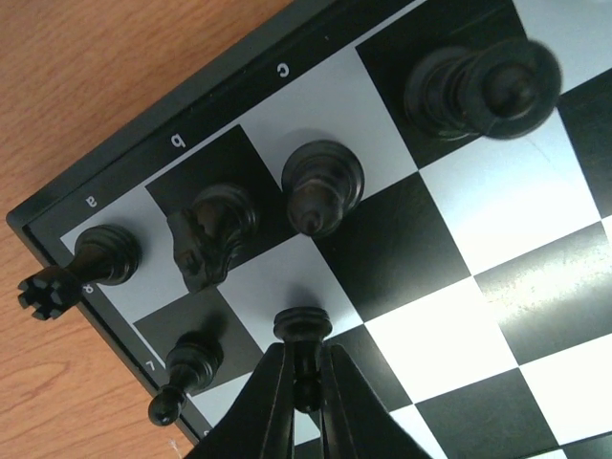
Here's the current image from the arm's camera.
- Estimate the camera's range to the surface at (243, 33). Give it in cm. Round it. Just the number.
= 10
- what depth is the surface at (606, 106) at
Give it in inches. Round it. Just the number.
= 3
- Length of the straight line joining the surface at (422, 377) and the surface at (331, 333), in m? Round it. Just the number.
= 0.03
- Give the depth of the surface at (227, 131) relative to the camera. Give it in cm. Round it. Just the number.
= 9
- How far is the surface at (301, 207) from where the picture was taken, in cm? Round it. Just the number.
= 6
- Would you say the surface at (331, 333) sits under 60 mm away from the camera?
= No
